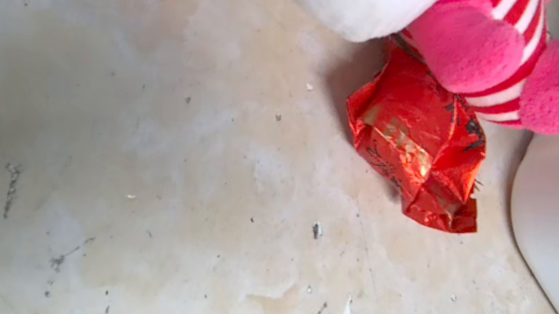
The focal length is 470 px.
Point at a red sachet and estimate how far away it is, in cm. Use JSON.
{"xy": [415, 126], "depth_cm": 20.8}
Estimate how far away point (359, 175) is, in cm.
23.1
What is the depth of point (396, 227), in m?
0.242
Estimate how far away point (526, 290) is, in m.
0.297
